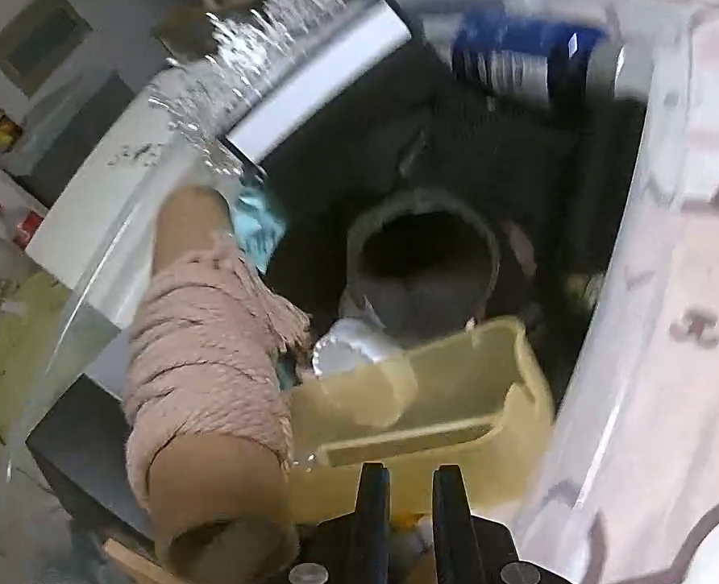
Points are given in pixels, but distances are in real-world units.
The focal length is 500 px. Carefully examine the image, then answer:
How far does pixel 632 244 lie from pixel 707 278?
0.761 feet

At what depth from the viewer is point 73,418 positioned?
0.180m

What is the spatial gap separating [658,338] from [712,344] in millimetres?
39

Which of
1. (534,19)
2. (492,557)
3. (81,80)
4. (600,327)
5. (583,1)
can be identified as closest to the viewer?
(492,557)

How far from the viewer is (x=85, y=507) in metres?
0.183

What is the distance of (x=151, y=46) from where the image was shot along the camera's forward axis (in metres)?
1.810

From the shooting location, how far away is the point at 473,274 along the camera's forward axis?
160 millimetres

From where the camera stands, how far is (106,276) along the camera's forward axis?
0.904 ft

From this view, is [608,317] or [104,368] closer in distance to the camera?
[608,317]

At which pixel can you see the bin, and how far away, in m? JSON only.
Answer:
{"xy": [617, 251], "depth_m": 0.129}

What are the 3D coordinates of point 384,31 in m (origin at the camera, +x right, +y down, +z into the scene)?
(0.008, -0.108, 0.185)

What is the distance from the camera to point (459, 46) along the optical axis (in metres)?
0.223

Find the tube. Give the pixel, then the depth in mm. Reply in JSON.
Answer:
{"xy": [205, 380], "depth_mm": 140}

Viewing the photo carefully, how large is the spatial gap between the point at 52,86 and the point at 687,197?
2041mm

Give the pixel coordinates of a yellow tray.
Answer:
(431, 396)

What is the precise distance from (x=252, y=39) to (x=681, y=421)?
35.6cm

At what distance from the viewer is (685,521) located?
0.722 feet

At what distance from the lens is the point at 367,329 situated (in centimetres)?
18.1

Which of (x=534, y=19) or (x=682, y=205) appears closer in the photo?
(x=534, y=19)

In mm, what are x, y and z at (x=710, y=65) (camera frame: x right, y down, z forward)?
(328, -236, 359)
